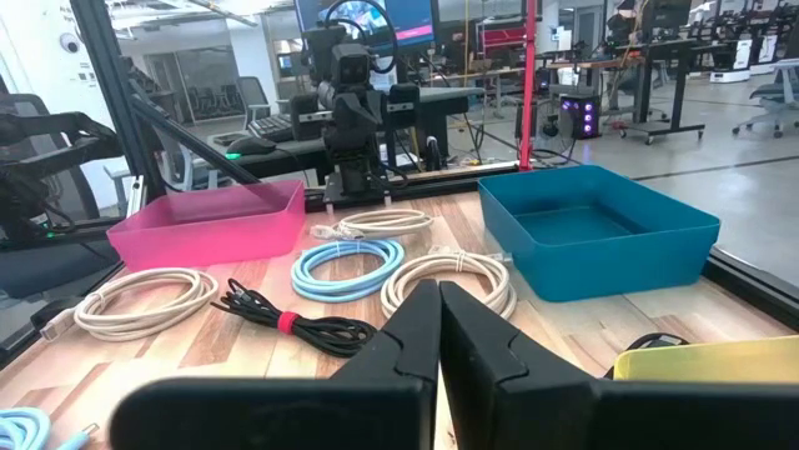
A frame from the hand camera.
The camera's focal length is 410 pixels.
EE-frame vertical error the yellow tray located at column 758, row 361	down 11 cm
the yellow tray camera distance	24 cm
